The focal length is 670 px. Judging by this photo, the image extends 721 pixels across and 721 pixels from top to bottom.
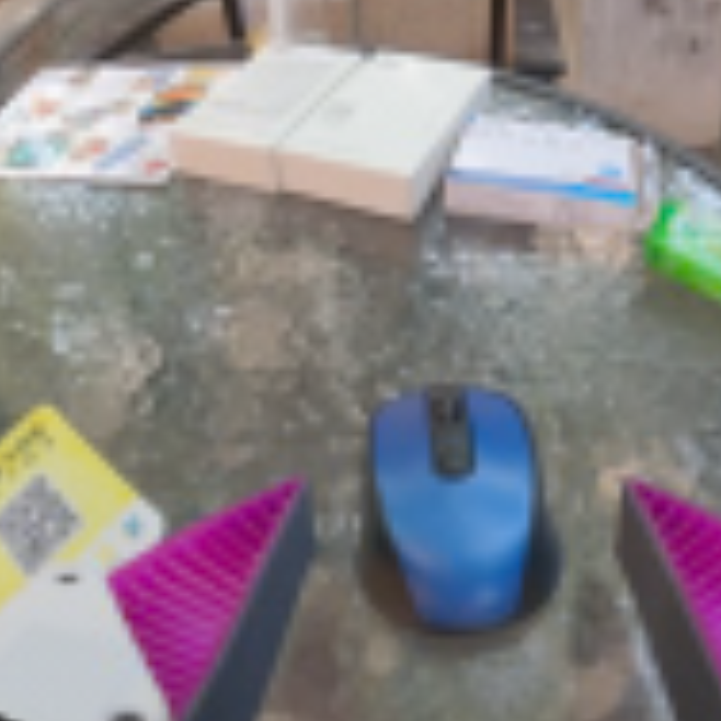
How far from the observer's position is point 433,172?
335mm

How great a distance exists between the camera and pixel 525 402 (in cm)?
25.3

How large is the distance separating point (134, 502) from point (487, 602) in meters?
0.13

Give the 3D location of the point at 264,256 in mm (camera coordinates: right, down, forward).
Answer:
(-47, -49, 322)

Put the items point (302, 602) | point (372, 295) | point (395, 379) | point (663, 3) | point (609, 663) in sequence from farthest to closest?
1. point (663, 3)
2. point (372, 295)
3. point (395, 379)
4. point (302, 602)
5. point (609, 663)

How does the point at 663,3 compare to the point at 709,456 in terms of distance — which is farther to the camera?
the point at 663,3

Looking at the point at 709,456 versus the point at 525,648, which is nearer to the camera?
the point at 525,648

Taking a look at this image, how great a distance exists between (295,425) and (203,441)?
3.7 centimetres

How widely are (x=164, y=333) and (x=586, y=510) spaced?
7.53 inches

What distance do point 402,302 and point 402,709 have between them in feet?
0.56

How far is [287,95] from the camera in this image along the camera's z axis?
364mm

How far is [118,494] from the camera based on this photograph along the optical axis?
0.799 ft

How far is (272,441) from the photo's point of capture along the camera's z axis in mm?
254

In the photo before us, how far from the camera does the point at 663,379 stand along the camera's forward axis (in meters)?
0.25

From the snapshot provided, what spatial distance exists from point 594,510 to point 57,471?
0.20 meters

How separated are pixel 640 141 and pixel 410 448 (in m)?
0.24

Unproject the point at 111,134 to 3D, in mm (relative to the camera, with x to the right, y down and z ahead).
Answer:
(-172, -143, 411)

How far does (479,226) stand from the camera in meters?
0.32

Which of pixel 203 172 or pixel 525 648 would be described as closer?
pixel 525 648

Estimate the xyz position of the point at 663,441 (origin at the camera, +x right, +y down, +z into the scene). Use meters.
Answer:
(0.111, 0.033, 0.233)

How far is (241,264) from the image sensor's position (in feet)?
1.05

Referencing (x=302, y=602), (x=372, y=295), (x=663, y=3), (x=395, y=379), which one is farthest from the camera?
(x=663, y=3)

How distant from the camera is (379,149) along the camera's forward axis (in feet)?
1.07
